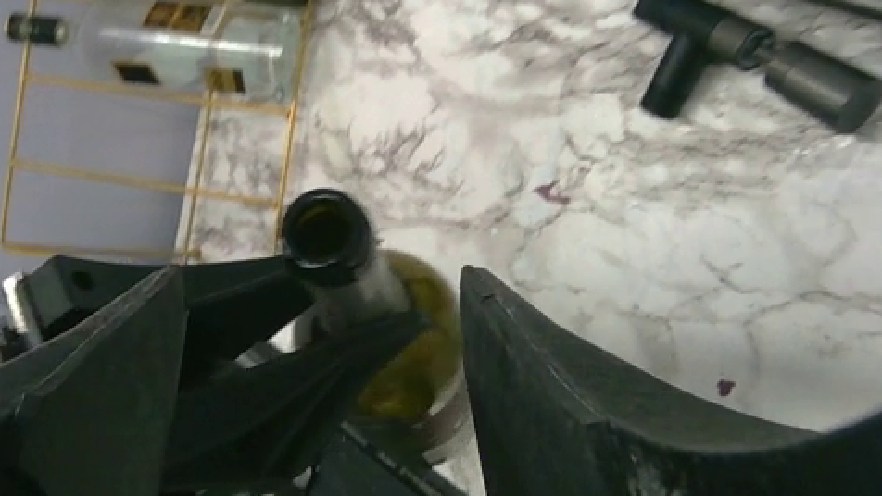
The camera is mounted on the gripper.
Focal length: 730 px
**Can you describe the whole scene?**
A black gripper is holding a bottle with a dark rim and a yellowish-green body above a white marble-patterned surface. A clear bottle rests on a gold wire rack at the upper left, and a black corkscrew-like tool lies at the upper right. A couple of small dark red spots mark the surface.

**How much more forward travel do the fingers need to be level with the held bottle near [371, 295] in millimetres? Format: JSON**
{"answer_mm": 43}

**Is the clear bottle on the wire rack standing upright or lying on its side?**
It is lying on its side.

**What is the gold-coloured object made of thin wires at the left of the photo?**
It is a wire rack.

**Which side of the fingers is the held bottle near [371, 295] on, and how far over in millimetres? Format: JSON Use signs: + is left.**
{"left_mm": -13}

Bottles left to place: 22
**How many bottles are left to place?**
22 bottles

